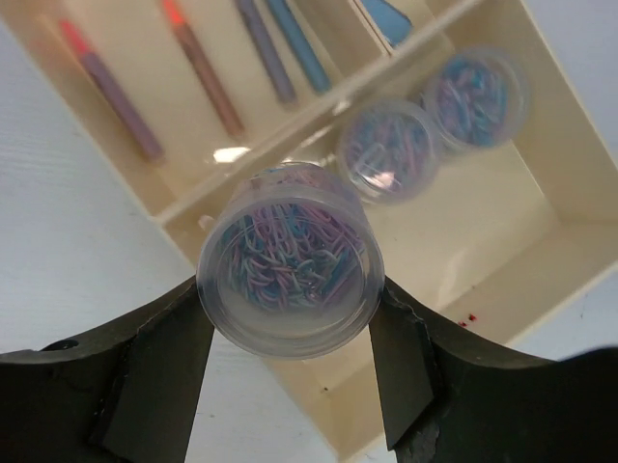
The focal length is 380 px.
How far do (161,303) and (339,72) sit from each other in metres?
0.21

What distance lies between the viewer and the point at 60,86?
189 mm

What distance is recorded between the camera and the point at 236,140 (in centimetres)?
25.6

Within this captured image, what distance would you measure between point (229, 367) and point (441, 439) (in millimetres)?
226

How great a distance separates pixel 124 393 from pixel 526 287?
0.24 metres

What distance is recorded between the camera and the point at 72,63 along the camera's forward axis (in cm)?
23.4

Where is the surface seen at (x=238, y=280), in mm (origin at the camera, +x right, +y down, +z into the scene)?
(-24, 15, 130)

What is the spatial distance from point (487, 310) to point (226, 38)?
0.25 meters

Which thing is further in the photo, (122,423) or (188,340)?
(188,340)

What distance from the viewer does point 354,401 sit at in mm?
250

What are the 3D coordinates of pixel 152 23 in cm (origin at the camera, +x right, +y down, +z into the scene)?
(-10.4, -14.1, 24.6)

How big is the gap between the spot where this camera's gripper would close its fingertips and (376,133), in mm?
108

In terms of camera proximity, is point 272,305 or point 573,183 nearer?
point 272,305

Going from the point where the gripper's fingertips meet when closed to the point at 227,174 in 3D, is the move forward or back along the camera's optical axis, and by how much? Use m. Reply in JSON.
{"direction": "forward", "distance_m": 0.043}

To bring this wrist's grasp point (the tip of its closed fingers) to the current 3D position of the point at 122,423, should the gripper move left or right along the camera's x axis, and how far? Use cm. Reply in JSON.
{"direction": "left", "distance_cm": 3.0}

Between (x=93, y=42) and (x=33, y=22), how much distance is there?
0.110ft

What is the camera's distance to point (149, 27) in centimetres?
24.6

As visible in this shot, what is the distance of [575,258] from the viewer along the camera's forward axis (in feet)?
0.77

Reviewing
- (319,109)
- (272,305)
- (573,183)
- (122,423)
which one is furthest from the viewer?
(573,183)

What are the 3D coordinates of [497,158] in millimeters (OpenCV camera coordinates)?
(136, -57, 272)

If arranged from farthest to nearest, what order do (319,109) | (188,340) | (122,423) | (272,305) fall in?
(319,109) → (272,305) → (188,340) → (122,423)

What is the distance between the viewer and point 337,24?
0.724 ft

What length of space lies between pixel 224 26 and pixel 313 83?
0.07m

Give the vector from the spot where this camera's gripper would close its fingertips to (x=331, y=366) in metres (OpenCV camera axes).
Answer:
(0.023, 0.078, 0.127)

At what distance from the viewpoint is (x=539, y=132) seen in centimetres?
24.2

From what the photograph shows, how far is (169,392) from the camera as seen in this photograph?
0.316 feet

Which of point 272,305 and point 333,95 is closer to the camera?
point 272,305
